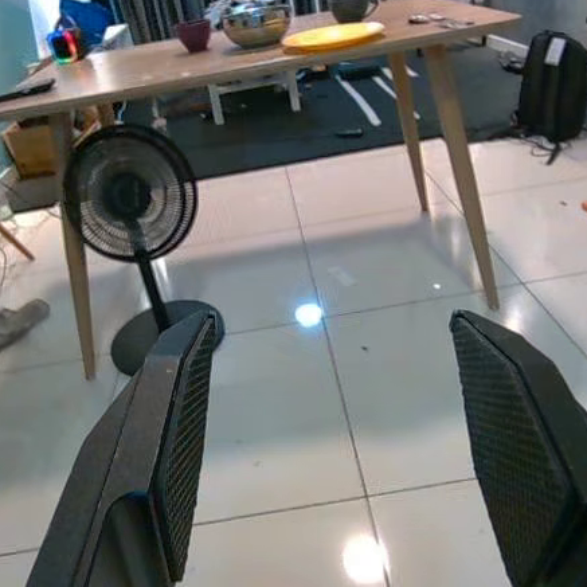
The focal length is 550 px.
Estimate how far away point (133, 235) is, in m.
1.268
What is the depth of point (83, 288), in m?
1.327
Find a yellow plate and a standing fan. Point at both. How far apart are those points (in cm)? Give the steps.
Yellow plate: at (333, 36), depth ≈ 107.1 cm
Standing fan: at (130, 198), depth ≈ 126.5 cm
Gap in the image plane ≈ 53.9 cm
Depth gap = 126.5 - 107.1 = 19.4 cm
Distance = sqrt(gap in the image plane^2 + depth gap^2) = sqrt(53.9^2 + 19.4^2) = 57.3 cm
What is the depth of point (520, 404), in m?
0.079
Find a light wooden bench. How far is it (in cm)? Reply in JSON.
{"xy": [246, 55], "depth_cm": 113.7}
